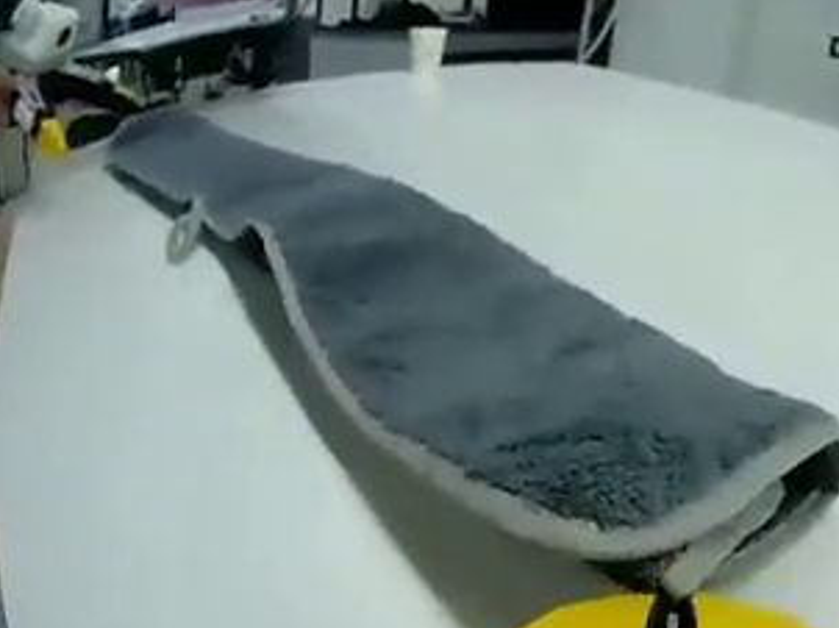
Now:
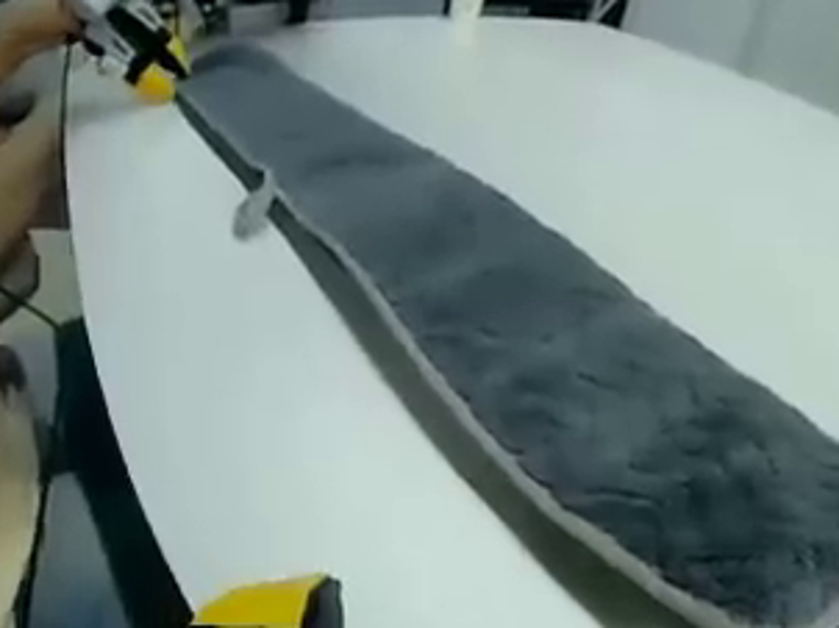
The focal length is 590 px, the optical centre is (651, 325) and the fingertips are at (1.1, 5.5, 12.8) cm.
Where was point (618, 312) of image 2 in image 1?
[505, 274]
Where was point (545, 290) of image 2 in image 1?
[433, 262]
